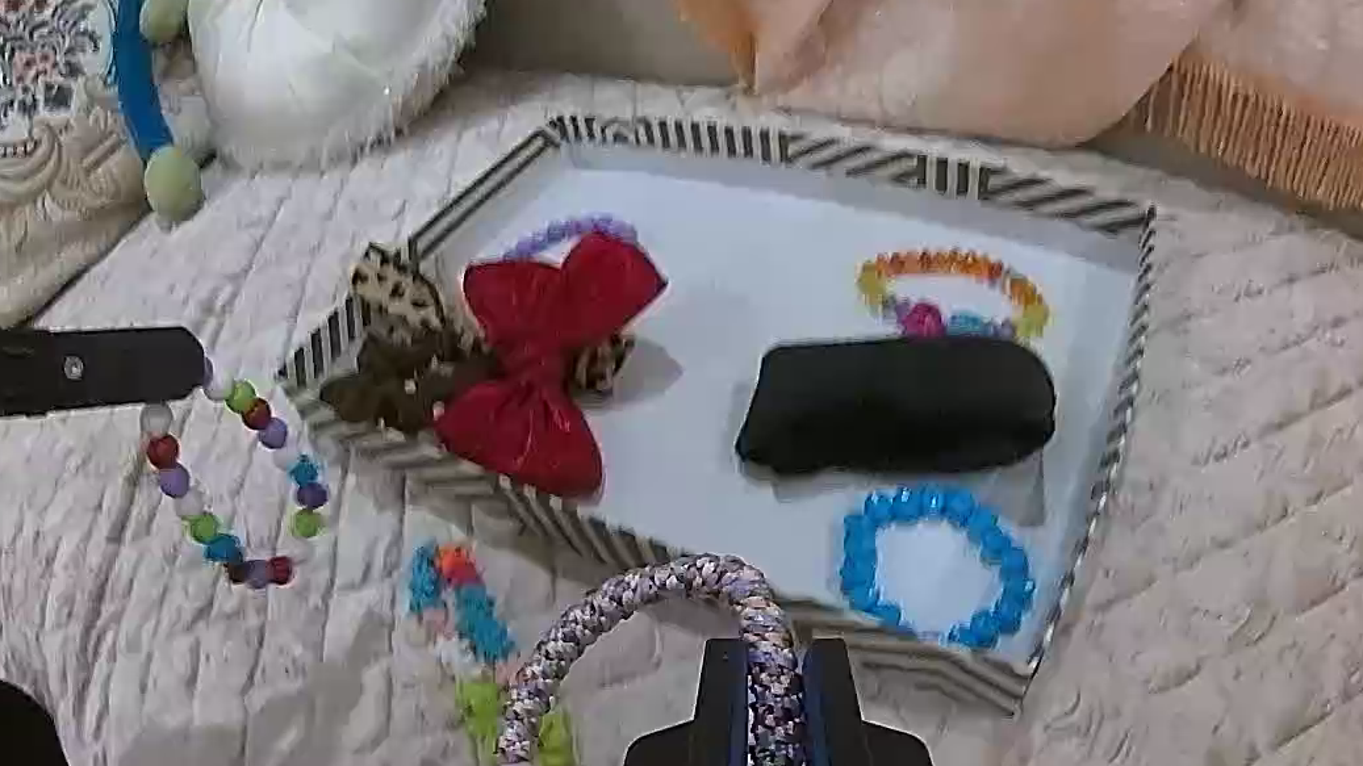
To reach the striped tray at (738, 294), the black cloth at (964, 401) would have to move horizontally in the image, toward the left.
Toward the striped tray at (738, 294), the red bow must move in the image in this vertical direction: up.
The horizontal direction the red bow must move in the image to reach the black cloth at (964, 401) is right.
